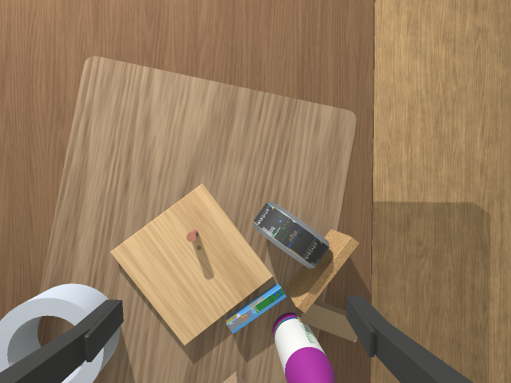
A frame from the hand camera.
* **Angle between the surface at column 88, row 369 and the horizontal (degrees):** 0 deg
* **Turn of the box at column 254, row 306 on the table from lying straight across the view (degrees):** 33 deg
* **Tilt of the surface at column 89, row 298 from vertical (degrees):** 0 deg
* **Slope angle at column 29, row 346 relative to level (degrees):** 90 deg
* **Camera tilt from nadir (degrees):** 5 deg
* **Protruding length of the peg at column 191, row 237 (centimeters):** 2.4 centimetres
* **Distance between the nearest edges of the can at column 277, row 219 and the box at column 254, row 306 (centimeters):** 4.0 centimetres
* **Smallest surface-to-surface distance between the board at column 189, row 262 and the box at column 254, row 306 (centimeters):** 0.9 centimetres
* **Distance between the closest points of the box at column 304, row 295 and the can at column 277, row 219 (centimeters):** 0.5 centimetres
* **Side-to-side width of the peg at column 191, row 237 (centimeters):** 1.1 centimetres
